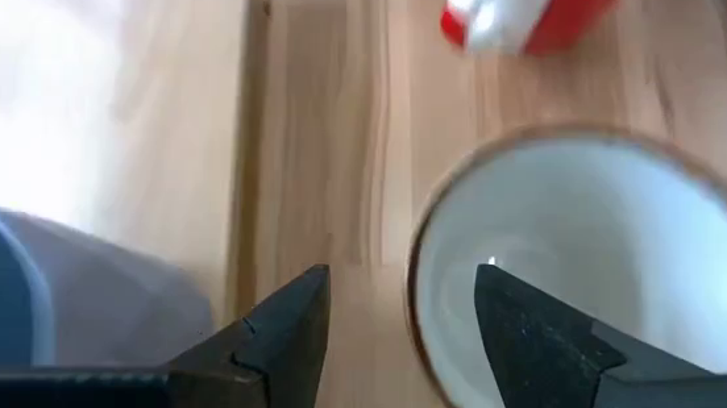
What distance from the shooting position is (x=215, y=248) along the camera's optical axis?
19.9cm

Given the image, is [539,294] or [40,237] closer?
[539,294]

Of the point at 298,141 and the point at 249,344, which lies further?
the point at 298,141

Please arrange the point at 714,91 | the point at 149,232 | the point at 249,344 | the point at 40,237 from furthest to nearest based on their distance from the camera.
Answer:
the point at 714,91 → the point at 149,232 → the point at 40,237 → the point at 249,344

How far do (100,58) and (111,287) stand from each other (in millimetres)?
164

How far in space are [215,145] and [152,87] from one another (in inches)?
1.99

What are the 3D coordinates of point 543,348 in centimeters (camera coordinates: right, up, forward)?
(3.1, -2.5, 7.3)

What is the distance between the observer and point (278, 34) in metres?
0.28

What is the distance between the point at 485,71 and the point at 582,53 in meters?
0.06

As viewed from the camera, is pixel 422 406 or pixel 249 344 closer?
pixel 249 344

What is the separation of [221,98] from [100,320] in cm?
13.3

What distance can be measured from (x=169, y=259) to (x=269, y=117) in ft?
0.35

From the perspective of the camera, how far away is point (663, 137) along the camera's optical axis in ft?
0.74

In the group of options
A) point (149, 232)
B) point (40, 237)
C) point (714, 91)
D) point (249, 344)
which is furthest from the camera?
point (714, 91)

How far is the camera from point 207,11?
0.758ft

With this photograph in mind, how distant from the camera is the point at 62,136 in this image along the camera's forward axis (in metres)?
0.22

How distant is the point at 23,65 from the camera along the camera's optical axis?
9.40 inches

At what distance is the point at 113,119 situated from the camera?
0.730 feet

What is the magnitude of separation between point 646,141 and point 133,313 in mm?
251

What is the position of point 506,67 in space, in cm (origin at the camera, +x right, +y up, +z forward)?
(8.3, 7.9, 24.7)

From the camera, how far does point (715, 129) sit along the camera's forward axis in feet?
0.73

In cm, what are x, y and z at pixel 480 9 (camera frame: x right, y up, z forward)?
(4.8, 8.0, 17.5)

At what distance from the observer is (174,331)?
0.15 m
